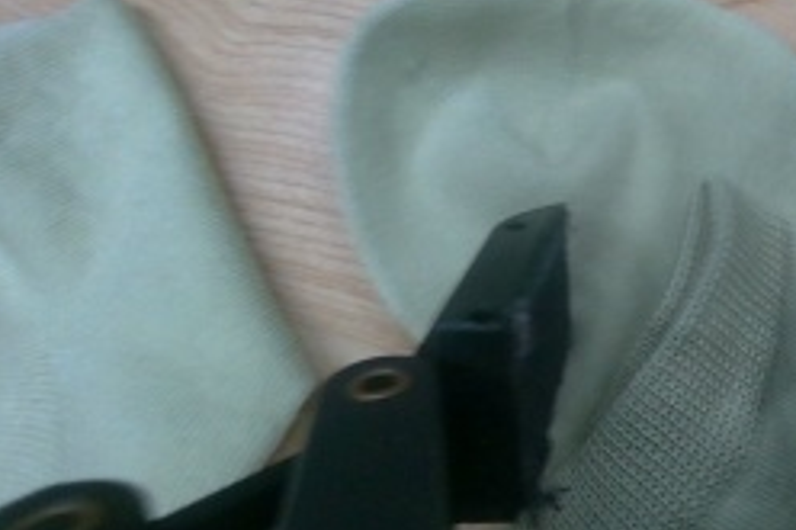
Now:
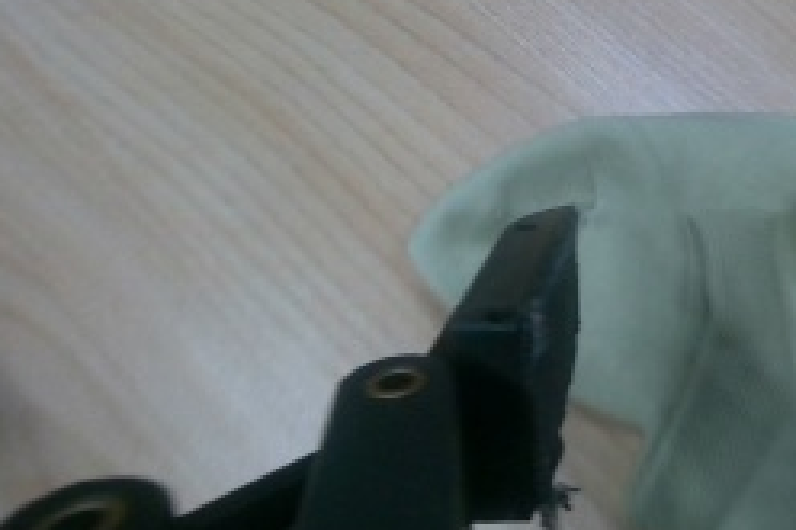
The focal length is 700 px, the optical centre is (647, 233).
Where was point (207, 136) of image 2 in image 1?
out of view
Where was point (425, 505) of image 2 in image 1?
on the gripper
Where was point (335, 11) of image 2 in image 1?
out of view
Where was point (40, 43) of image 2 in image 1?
out of view
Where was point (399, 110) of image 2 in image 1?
out of view
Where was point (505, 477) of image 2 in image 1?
on the gripper
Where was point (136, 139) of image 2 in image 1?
out of view
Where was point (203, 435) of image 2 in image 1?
out of view
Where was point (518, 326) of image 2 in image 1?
on the gripper
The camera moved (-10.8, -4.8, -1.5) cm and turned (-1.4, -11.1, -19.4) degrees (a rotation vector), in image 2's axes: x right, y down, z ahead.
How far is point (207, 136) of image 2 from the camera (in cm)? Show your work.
In image 1: out of view, so can't triangulate
Estimated depth ≈ 16.7 cm
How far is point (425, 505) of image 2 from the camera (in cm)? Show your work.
In image 1: it moves with the camera, so can't triangulate
Estimated depth ≈ 5.4 cm
